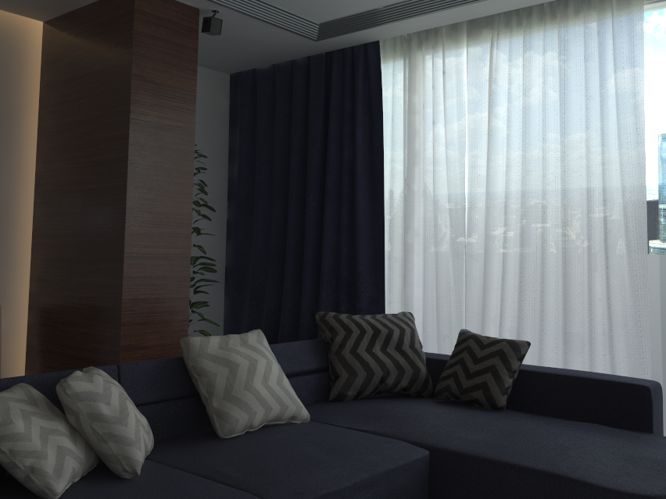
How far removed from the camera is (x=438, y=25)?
4.38 meters

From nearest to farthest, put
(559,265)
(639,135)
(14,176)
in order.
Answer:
(639,135), (559,265), (14,176)

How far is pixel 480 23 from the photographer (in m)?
4.33

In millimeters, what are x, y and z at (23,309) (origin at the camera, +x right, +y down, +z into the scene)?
(-2019, 389, 4614)

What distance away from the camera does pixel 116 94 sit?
3.94 meters

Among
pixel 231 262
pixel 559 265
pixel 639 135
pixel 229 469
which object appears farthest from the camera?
pixel 231 262

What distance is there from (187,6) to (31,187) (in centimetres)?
162

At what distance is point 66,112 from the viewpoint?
429 centimetres

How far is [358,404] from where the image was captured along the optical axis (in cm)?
341

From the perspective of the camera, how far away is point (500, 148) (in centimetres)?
425

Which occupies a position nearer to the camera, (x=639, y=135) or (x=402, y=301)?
(x=639, y=135)

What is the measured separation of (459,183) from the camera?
14.5 feet

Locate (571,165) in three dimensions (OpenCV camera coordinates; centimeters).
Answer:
(137, -48, 392)

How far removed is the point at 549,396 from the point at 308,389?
46.3 inches

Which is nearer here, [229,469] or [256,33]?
[229,469]

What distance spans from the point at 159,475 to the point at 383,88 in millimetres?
3207

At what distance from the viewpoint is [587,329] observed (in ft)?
12.7

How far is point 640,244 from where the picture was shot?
369 cm

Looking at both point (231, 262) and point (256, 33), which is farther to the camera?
point (231, 262)

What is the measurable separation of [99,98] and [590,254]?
9.74 ft

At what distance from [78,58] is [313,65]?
170 cm

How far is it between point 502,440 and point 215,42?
3.42 metres

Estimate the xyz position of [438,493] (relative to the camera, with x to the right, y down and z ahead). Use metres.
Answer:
(0.42, 0.95, 2.76)
